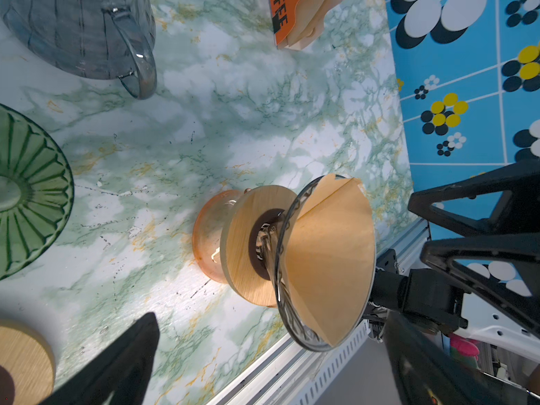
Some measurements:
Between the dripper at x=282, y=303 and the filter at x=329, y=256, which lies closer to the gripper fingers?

the dripper

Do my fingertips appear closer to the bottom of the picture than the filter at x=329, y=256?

yes

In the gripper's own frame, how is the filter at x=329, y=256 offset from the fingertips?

right: 0.052 m / down: 0.047 m / forward: 0.090 m

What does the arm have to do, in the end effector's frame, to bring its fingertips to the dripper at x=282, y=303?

right: 0.008 m / down: 0.022 m / forward: 0.027 m

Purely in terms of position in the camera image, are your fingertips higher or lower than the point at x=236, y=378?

higher

